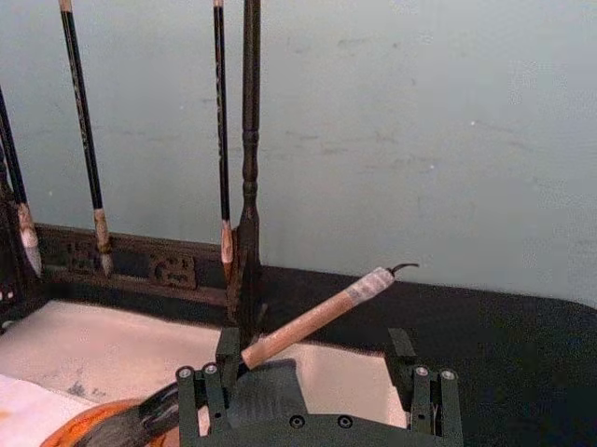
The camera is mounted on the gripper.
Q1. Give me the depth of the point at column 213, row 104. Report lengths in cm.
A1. 46.3 centimeters

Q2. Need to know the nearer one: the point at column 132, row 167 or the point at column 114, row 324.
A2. the point at column 114, row 324

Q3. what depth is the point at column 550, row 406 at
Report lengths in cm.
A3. 30.1 centimeters

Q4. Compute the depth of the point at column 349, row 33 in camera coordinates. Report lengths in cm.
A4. 40.1 centimeters

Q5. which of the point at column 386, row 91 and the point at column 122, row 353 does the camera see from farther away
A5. the point at column 386, row 91

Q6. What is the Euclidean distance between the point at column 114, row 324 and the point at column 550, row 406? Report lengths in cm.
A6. 41.5 centimeters

